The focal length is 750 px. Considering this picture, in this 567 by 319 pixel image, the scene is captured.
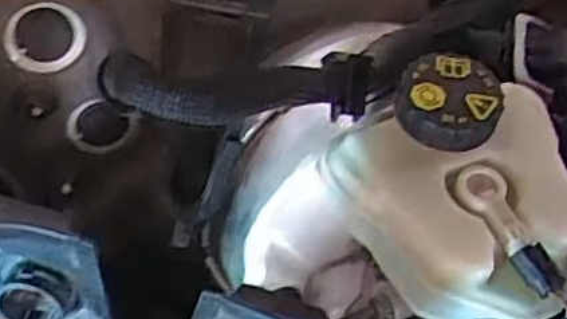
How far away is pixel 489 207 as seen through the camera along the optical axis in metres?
0.355

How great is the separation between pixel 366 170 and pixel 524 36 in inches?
6.19

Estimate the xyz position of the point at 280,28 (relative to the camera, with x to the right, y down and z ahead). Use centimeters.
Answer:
(-0.1, -6.9, 39.7)

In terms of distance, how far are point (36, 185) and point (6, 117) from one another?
61 millimetres

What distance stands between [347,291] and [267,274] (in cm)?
6.3

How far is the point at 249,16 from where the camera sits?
14.95 inches

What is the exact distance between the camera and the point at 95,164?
53.1cm

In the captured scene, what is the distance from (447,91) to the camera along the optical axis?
14.05 inches

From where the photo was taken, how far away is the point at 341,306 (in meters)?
0.471

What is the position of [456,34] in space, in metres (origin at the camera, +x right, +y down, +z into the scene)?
(0.099, -0.072, 0.433)

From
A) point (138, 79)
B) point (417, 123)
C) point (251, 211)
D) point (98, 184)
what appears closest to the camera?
point (138, 79)

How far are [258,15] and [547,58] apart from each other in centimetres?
18.4

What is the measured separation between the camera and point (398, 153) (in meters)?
0.367

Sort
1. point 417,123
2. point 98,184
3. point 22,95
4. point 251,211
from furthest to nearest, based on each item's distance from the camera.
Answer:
point 98,184
point 22,95
point 251,211
point 417,123

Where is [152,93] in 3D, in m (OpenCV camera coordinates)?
(-0.055, -0.028, 0.313)

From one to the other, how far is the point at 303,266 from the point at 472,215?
11.9 centimetres

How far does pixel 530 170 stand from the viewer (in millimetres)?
367

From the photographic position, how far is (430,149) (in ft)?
1.174

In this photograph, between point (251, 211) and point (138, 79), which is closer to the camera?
point (138, 79)

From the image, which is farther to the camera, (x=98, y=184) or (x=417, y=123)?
(x=98, y=184)

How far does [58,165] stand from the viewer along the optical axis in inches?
20.30

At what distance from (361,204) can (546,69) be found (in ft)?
0.545

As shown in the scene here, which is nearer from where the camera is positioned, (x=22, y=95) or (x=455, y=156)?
(x=455, y=156)
